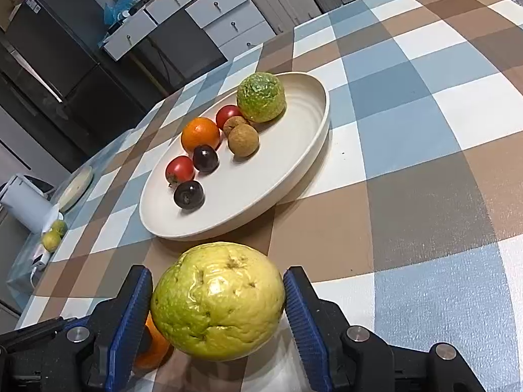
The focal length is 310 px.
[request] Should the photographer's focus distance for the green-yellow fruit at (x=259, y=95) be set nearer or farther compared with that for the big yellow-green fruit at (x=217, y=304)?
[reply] Farther.
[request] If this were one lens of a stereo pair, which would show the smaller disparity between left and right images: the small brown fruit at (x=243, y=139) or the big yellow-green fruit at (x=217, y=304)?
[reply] The small brown fruit.
